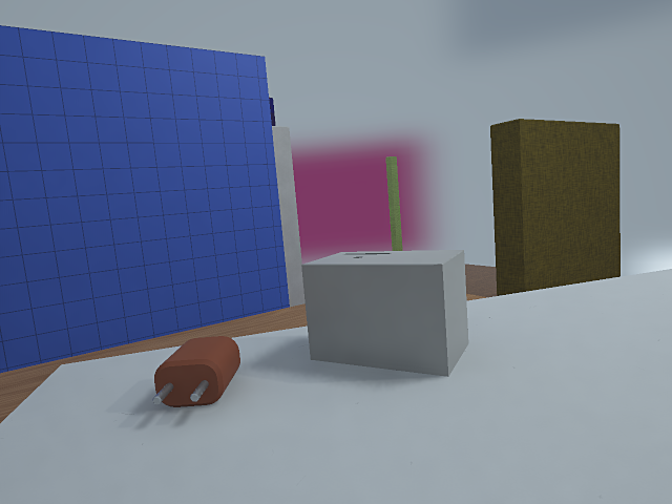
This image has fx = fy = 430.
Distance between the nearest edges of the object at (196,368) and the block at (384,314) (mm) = 46 mm
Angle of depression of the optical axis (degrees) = 7 deg
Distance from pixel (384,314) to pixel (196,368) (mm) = 110 mm
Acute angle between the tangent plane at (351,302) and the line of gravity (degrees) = 0 deg
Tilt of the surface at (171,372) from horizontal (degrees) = 89 deg
